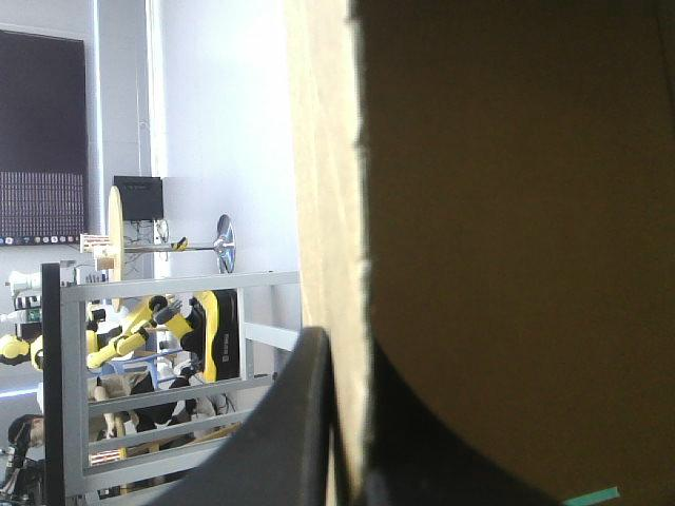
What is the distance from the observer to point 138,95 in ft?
13.391

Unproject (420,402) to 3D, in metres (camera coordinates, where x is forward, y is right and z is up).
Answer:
(0.084, 0.014, -0.028)

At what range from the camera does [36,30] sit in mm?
3768

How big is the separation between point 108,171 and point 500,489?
4.260 metres

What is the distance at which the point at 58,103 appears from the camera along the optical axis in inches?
150.32

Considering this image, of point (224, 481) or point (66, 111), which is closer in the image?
point (224, 481)

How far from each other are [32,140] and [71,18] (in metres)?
0.963

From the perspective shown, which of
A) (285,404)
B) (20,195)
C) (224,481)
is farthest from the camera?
(20,195)

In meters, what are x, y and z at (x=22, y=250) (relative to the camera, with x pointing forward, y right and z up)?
(3.661, -2.157, -0.162)

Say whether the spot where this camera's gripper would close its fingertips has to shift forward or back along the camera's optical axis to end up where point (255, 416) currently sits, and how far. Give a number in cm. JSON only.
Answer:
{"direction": "back", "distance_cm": 4.0}

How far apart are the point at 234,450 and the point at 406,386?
3.2cm

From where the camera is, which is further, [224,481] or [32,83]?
[32,83]

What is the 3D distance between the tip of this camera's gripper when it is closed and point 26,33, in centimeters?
444.6

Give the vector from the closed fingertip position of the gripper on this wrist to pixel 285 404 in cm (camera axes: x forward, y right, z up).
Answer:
(-3.7, -0.9, 0.3)

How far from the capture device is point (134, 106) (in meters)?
4.064

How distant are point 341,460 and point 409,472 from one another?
28 millimetres

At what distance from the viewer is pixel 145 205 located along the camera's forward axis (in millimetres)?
3912

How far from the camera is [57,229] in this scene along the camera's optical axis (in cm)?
377.2

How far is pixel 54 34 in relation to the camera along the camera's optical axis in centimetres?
382.0

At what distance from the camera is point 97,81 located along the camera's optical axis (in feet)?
12.913

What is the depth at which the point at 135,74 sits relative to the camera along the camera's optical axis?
4.083 metres

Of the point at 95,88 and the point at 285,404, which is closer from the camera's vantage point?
the point at 285,404

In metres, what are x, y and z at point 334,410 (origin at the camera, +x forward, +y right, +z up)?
(0.098, 0.000, -0.034)

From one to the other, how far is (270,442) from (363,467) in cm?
1.3

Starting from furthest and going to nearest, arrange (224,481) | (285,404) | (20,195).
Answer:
(20,195) > (285,404) > (224,481)

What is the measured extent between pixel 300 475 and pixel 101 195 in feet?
13.897
